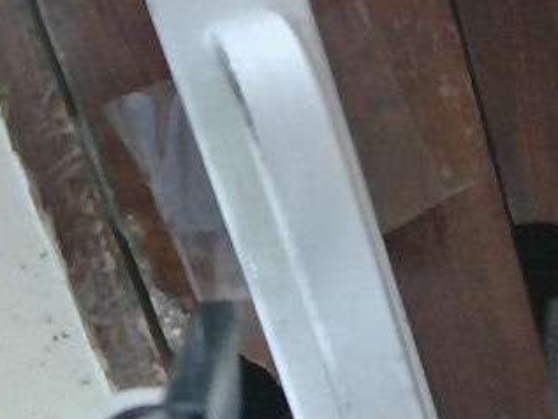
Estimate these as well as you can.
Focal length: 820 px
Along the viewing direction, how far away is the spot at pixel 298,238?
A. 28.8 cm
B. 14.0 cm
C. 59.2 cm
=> B.
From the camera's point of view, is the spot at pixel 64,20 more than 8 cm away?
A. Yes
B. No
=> A.
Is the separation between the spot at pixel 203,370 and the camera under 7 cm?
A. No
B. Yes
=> A.
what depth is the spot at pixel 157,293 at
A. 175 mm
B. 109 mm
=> A.
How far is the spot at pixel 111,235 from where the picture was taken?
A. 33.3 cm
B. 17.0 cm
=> B.
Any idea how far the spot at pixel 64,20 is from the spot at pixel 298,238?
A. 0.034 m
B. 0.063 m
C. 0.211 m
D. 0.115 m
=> B.
